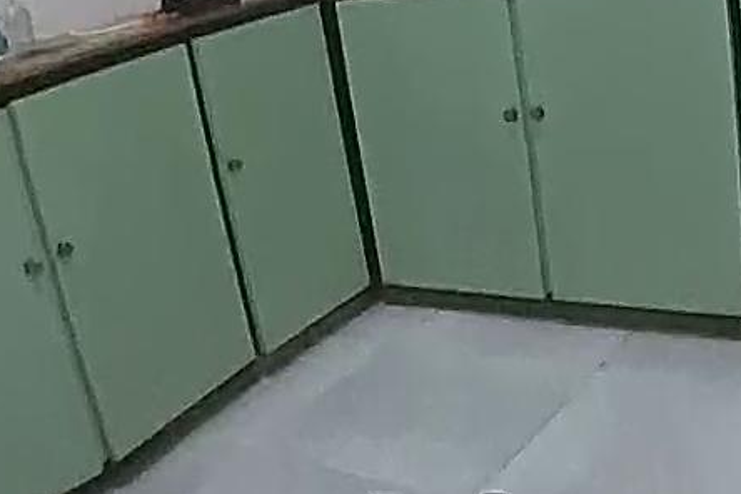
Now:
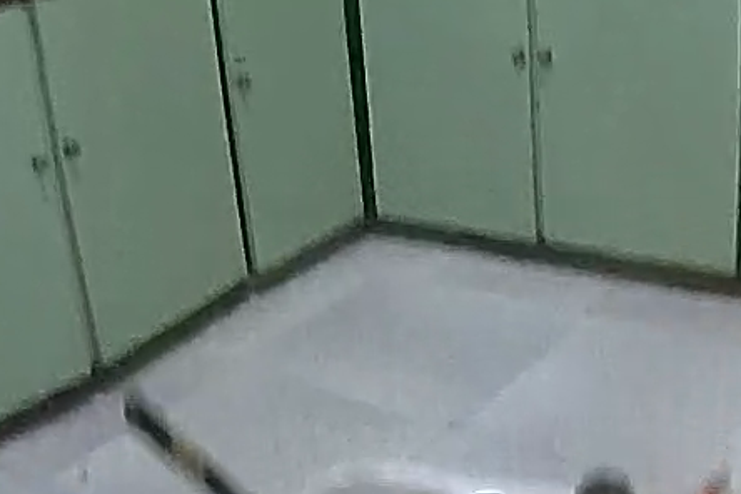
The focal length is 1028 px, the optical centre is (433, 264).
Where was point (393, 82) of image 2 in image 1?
[387, 148]
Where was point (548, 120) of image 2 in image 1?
[546, 175]
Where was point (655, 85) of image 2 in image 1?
[650, 132]
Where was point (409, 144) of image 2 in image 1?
[410, 211]
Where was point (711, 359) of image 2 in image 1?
[729, 407]
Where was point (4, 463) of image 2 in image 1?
out of view
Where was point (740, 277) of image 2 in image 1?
out of view
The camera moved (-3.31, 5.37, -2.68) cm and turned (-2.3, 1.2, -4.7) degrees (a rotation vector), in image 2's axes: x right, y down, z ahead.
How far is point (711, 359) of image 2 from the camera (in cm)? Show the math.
Match in image 1: (729, 407)
Lens distortion: too large to triangulate
Depth ≈ 184.0 cm
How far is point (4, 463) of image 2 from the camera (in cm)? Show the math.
Match in image 1: out of view, so can't triangulate
Depth ≈ 164.2 cm
